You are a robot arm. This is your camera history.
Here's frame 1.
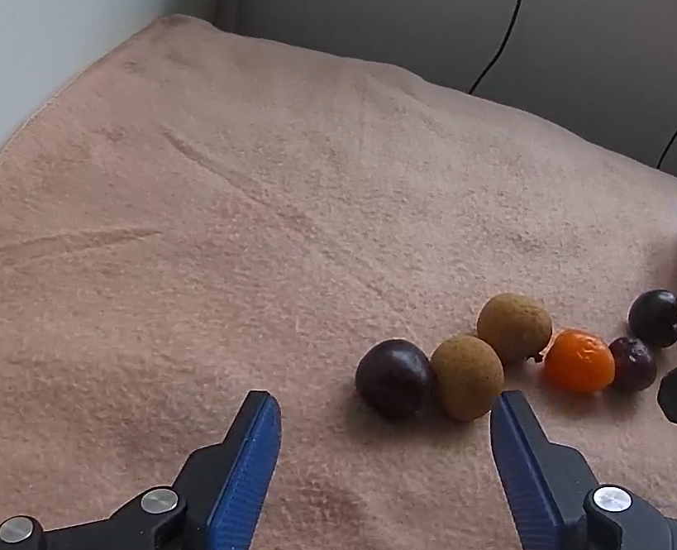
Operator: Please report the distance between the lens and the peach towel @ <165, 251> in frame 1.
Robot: Approx. 182 mm
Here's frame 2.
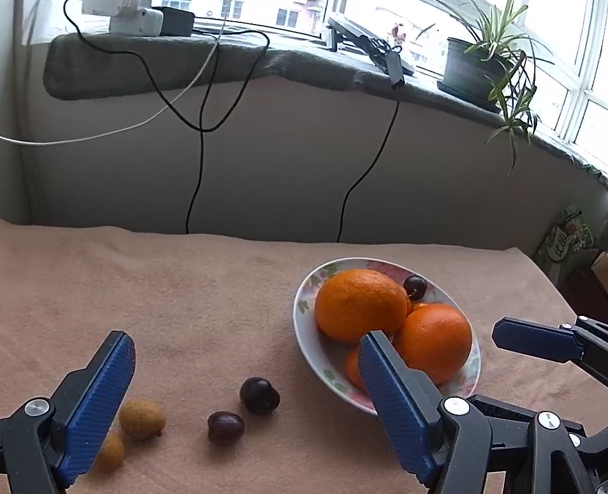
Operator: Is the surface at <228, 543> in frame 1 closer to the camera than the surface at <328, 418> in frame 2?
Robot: Yes
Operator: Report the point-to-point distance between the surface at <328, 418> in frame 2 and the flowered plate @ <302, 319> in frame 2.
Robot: Approx. 80 mm
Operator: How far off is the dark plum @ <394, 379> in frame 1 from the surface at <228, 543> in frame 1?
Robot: Approx. 82 mm
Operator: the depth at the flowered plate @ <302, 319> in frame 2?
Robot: Approx. 273 mm
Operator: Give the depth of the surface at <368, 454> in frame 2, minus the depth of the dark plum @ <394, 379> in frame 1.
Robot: 67 mm
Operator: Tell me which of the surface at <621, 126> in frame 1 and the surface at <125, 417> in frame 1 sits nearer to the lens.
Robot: The surface at <125, 417> in frame 1
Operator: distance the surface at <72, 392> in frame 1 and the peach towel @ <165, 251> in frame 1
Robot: Approx. 65 mm
